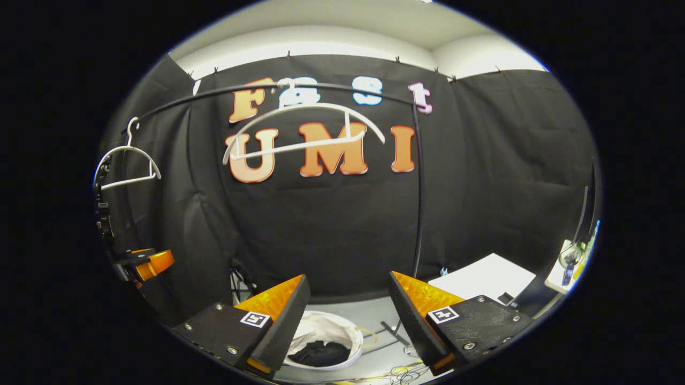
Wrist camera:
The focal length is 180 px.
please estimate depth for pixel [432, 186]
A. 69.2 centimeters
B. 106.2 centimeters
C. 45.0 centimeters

B

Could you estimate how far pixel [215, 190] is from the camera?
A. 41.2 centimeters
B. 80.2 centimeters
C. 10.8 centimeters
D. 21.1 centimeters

B

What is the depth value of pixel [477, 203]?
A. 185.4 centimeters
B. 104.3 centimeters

B

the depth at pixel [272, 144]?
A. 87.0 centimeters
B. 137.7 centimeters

A

